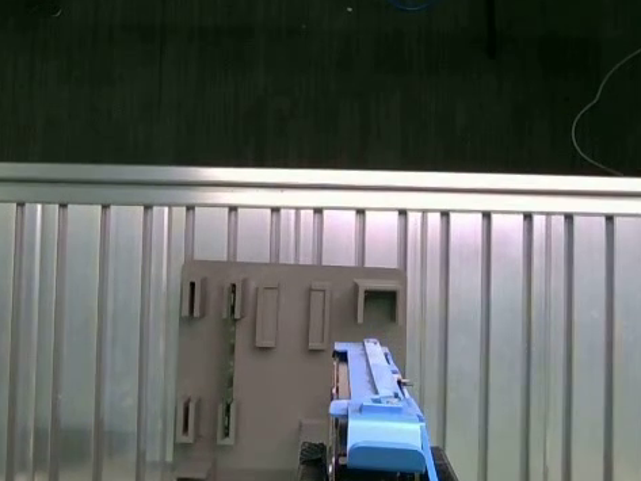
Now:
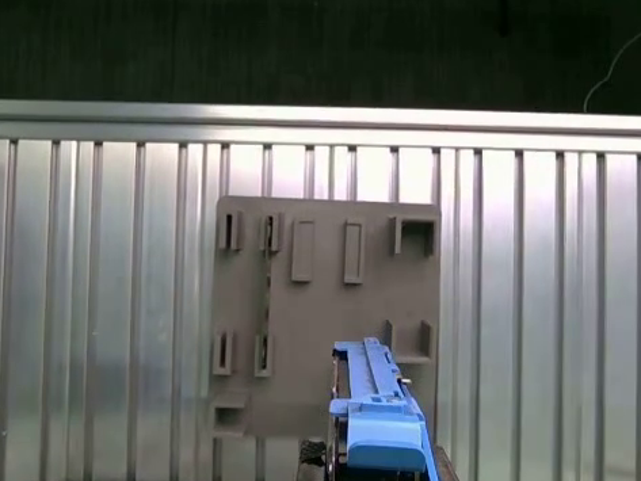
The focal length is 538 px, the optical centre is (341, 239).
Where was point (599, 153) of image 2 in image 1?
[567, 215]
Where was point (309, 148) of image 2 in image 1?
[275, 211]
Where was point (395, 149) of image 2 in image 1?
[361, 212]
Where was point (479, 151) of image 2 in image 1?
[446, 213]
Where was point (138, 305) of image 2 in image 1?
[103, 369]
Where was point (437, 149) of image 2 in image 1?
[403, 212]
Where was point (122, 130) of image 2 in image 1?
[89, 192]
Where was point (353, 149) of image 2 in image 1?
[318, 212]
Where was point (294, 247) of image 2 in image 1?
[258, 313]
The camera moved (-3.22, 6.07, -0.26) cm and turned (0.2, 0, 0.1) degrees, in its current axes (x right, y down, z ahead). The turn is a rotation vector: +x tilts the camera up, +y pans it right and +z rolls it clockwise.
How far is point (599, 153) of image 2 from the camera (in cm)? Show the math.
Same point in image 1: (567, 215)
Lens distortion: small
Without the rotation = (567, 215) rotated by (-0.2, 0, -0.1) degrees = (567, 216)
Disparity in y = 216 - 153 = 63 px
Pixels from centre = 216 - 239 = -23 px
Depth = (focal length × move down - pixels from centre × move ahead) / disparity = (538 × 6.07 - (-23) × (-0.26)) / 63 = (3265.66 - 5.98) / 63 = 3259.68 / 63 = 51.7 cm
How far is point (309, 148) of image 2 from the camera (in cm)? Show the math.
Same point in image 1: (275, 211)
Lens distortion: small
Without the rotation = (275, 211) rotated by (-0.2, 0, -0.1) degrees = (275, 213)
Disparity in y = 213 - 148 = 65 px
Pixels from centre = 213 - 239 = -26 px
Depth = (focal length × move down - pixels from centre × move ahead) / disparity = (538 × 6.07 - (-26) × (-0.26)) / 65 = (3265.66 - 6.76) / 65 = 3258.9 / 65 = 50.1 cm
